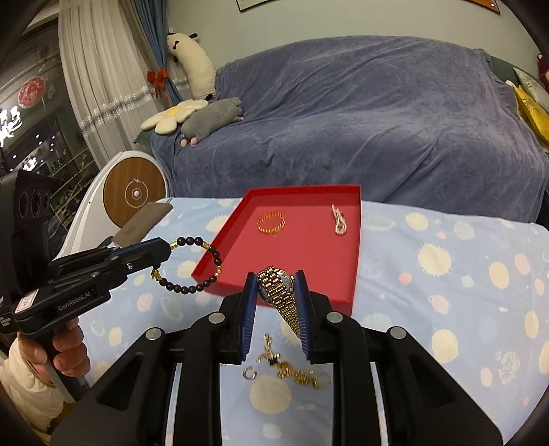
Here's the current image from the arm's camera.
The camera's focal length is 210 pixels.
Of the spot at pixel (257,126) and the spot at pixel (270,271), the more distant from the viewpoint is the spot at pixel (257,126).
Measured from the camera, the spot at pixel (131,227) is 22 in away.
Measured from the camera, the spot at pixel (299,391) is 7 in away.
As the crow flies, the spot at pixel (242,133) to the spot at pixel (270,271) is 40 in.
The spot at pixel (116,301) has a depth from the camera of 14 in.
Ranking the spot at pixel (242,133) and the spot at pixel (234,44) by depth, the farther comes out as the spot at pixel (234,44).
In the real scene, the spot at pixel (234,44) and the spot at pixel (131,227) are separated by 65 in, point to point.
